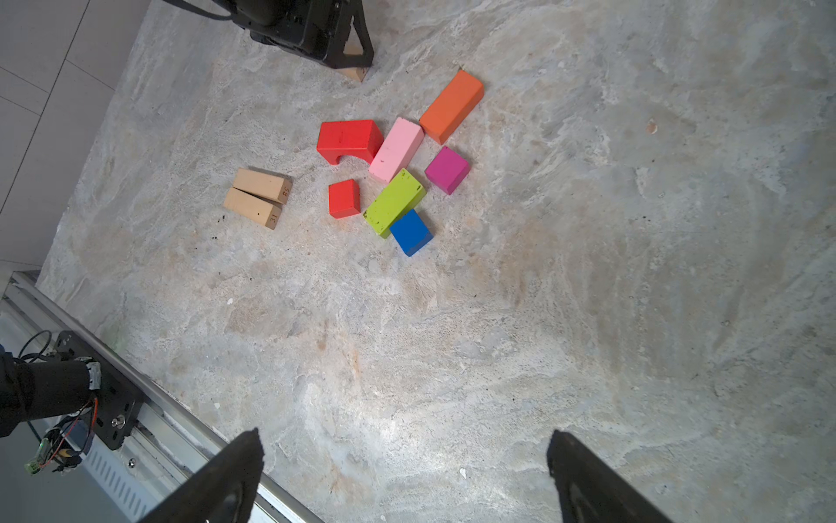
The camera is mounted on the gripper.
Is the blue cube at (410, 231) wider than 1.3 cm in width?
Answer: Yes
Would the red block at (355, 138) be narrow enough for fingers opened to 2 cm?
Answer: No
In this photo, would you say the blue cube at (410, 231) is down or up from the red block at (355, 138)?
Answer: Down
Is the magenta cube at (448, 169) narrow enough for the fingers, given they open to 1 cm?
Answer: No
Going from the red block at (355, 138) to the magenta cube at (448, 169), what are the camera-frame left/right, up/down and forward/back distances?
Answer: Right by 9.1 cm, then down by 3.8 cm, then back by 2.3 cm
